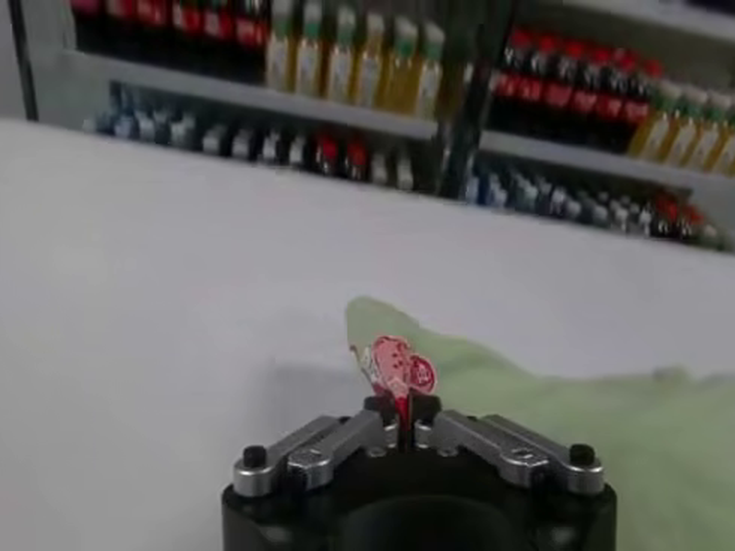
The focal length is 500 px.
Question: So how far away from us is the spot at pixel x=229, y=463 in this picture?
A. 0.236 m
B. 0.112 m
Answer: A

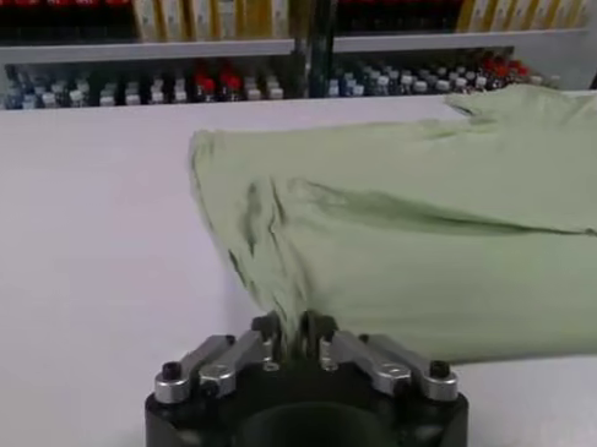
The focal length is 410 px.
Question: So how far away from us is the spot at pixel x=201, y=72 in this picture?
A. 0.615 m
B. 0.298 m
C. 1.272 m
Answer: C

